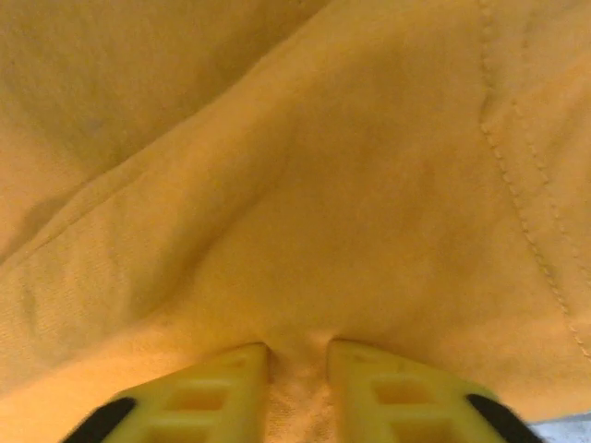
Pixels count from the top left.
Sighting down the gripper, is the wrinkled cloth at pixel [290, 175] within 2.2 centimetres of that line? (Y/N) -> N
